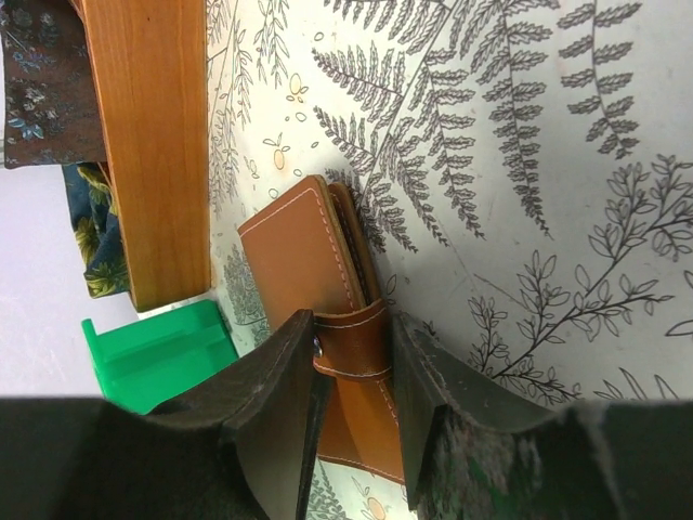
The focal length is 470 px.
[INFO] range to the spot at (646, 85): 77 millimeters.
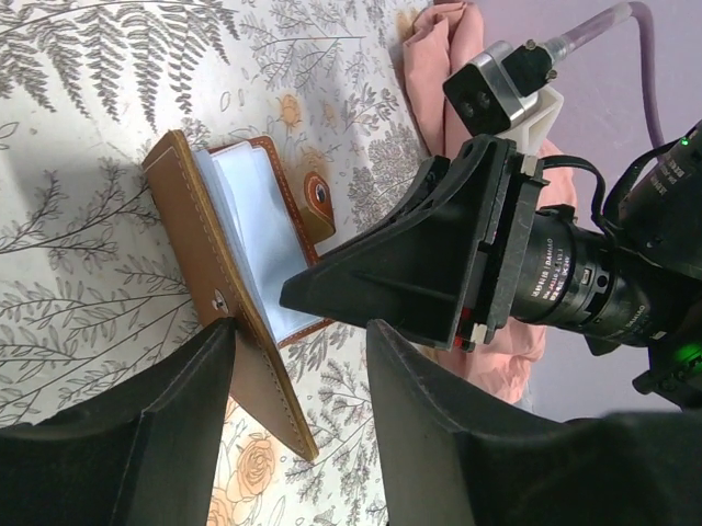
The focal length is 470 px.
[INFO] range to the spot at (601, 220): 257 millimeters.
